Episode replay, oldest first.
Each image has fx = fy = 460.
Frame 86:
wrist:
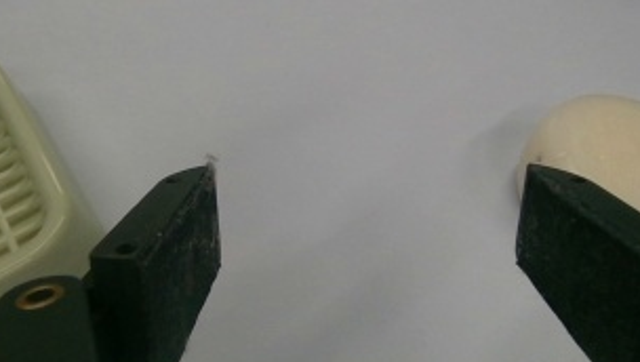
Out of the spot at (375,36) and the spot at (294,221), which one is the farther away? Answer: The spot at (375,36).
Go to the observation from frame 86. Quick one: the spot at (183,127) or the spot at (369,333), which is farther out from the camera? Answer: The spot at (183,127).
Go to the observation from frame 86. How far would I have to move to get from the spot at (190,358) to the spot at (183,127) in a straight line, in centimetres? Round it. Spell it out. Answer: Eleven centimetres.
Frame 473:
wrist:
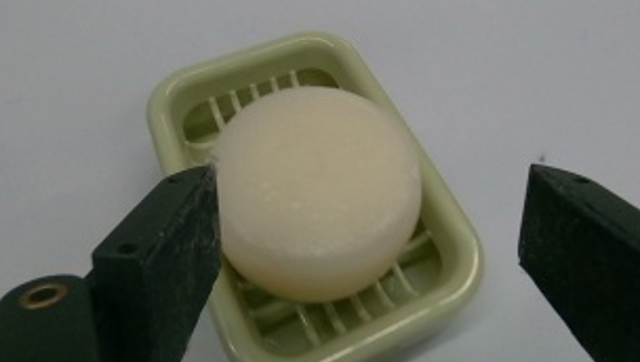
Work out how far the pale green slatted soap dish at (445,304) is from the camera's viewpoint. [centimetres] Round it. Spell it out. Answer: Thirteen centimetres.
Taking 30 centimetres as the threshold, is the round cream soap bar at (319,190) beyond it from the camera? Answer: No.
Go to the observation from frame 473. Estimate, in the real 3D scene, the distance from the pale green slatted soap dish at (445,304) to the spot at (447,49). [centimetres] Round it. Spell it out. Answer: Fourteen centimetres.
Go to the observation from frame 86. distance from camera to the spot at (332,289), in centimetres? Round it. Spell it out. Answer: Seventeen centimetres.
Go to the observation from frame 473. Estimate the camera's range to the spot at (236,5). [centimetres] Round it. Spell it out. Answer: Twenty-four centimetres.
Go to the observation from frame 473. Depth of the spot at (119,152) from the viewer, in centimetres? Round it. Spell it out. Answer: Nineteen centimetres.
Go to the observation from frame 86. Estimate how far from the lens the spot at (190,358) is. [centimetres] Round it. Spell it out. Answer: Sixteen centimetres.
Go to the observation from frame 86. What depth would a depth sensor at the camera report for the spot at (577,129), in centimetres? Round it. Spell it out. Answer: Seventeen centimetres.
